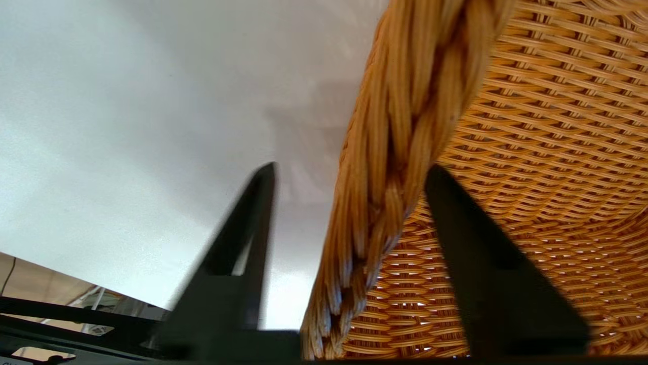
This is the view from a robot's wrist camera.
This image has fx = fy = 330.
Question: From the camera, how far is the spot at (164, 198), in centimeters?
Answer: 15.5 cm

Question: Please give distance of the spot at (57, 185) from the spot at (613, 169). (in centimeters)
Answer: 28.8 cm

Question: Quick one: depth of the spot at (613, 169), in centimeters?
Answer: 19.0 cm

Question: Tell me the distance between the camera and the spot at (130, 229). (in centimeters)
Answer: 16.3 cm

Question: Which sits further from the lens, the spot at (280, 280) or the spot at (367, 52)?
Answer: the spot at (280, 280)

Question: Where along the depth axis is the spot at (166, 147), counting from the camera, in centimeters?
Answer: 13.7 cm

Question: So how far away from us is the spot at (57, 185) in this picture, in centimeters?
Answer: 13.9 cm

